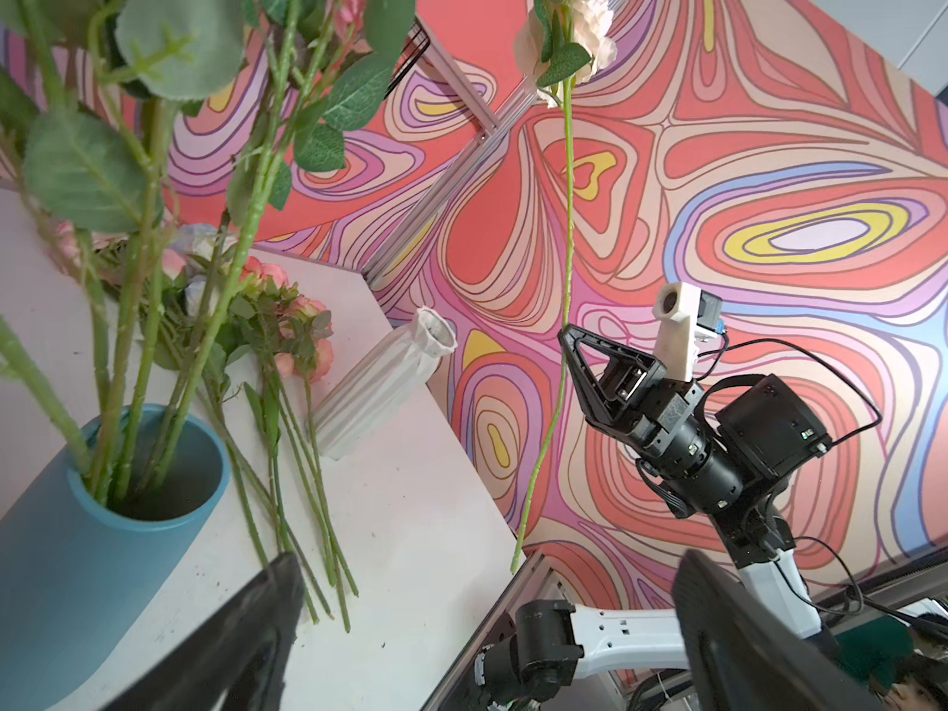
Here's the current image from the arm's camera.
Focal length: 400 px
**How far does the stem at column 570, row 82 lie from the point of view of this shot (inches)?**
Roughly 11.3 in.

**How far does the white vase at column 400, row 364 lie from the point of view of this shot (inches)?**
Roughly 19.4 in.

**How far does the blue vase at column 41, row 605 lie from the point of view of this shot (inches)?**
Roughly 7.8 in.

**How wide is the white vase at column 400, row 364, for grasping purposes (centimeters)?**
Roughly 7.5 cm.

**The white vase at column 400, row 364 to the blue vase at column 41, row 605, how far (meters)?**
Roughly 0.333 m.

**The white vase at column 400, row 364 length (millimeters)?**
Roughly 237 mm.

